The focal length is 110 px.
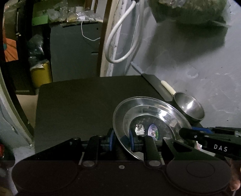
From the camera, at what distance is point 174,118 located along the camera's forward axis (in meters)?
0.206

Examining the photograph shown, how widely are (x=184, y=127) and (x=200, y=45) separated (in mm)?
299

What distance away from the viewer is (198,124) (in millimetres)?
328

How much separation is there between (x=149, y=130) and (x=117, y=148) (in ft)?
0.252

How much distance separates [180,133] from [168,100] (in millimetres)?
229

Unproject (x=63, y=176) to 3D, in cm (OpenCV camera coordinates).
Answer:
(-3.0, 3.8, 4.3)

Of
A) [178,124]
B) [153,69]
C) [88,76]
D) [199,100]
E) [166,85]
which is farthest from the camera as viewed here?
[88,76]

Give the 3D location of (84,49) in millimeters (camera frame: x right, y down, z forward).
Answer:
(-323, -467, 867)

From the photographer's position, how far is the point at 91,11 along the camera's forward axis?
2.781ft

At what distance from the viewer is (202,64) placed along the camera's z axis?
0.961 ft

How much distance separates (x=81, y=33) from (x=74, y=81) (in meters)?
0.659

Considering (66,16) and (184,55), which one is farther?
(66,16)

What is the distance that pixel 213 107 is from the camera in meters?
0.284

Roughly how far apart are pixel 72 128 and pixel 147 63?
1.547ft

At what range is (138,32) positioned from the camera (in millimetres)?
522

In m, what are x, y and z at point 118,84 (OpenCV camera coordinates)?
(-0.011, -0.065, 0.394)

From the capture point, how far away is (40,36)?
101.7 centimetres

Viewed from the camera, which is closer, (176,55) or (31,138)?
(176,55)

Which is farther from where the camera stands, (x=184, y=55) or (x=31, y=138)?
(x=31, y=138)

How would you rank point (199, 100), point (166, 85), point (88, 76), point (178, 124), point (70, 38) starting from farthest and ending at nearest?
point (88, 76), point (70, 38), point (166, 85), point (199, 100), point (178, 124)

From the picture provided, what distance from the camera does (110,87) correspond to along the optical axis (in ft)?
1.219

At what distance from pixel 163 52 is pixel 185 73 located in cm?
14.3

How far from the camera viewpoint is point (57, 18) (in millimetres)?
1041
